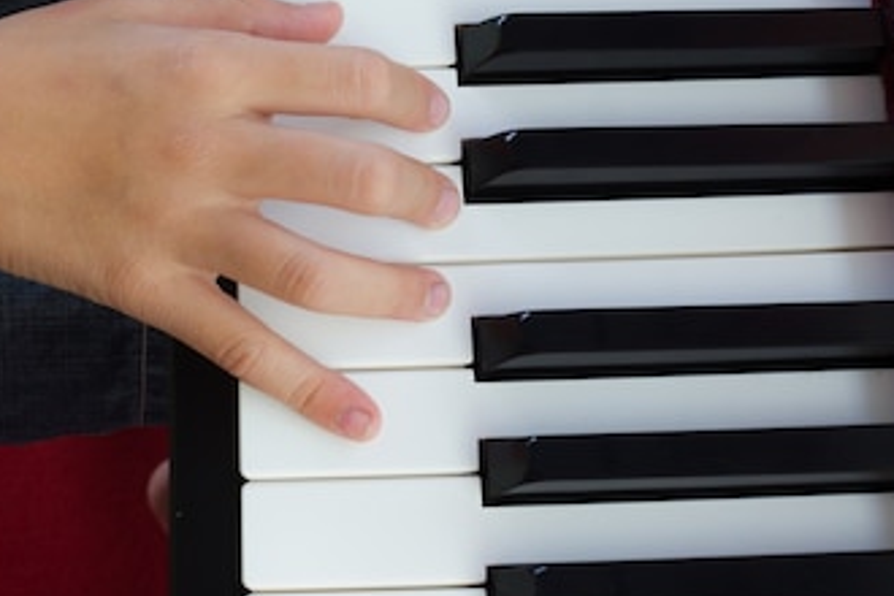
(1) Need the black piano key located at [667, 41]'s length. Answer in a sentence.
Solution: I'd put the black piano key located at [667, 41] at 9.7 centimetres.
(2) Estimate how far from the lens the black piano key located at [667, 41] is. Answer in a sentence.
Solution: The camera is 61.4 centimetres from the black piano key located at [667, 41].
